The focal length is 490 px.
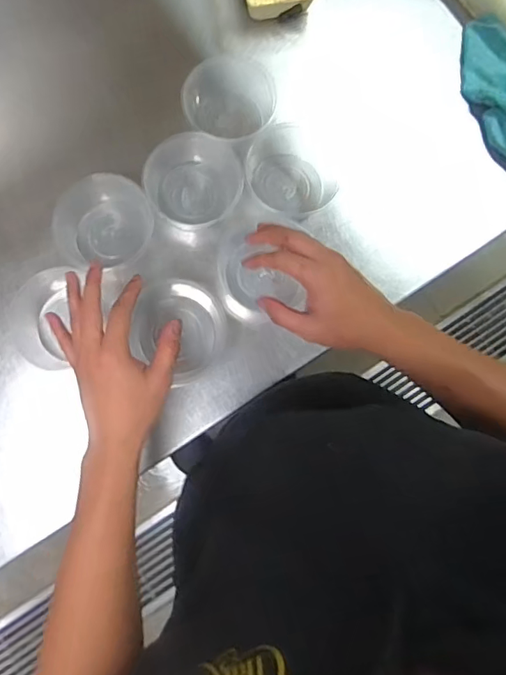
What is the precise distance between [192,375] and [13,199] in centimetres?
32.5

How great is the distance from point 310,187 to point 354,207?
3.291 feet

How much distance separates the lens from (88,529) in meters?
0.418

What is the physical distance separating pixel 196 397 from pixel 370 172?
3.683 feet

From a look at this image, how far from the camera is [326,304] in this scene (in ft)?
1.448

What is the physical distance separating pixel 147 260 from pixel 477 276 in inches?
47.74

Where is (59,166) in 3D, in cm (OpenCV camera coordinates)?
(-25.7, -22.7, 60.2)

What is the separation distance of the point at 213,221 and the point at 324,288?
0.738ft

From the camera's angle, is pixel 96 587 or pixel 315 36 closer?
pixel 96 587

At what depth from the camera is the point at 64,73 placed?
1.985 feet

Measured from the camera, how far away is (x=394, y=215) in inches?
59.38

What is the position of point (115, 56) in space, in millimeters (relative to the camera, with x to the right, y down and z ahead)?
(-188, -390, 609)

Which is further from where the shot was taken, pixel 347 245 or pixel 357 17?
pixel 357 17

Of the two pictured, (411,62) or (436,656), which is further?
(411,62)

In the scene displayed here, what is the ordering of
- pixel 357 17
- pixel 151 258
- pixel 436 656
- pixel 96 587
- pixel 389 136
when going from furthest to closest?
pixel 389 136 → pixel 357 17 → pixel 151 258 → pixel 96 587 → pixel 436 656

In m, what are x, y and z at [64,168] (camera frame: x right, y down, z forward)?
(-0.250, -0.225, 0.603)

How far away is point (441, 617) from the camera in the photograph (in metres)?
0.239

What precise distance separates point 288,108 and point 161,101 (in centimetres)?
91.3

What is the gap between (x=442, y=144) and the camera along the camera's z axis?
128.5 centimetres

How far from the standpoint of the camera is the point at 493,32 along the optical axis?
0.635m

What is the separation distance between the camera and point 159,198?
1.938ft

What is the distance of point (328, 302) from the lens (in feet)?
1.440

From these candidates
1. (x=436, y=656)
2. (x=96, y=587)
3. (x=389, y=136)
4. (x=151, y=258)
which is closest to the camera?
(x=436, y=656)
